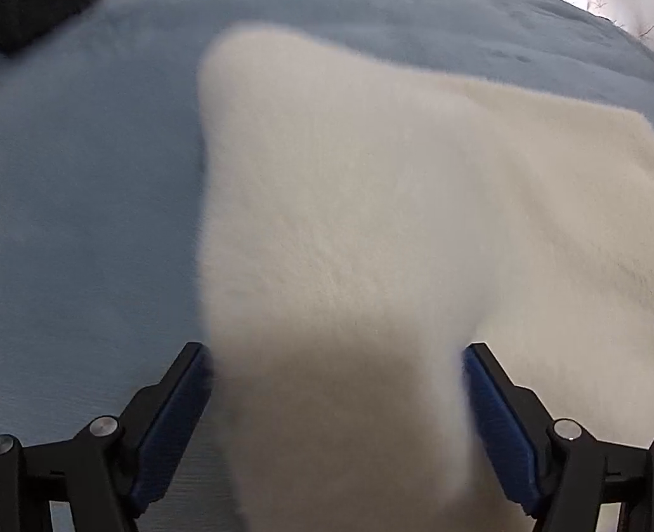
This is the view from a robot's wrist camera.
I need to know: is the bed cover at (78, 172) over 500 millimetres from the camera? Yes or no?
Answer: no
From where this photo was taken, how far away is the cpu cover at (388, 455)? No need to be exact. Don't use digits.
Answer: not in view
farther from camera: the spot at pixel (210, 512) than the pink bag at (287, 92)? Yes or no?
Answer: not in view
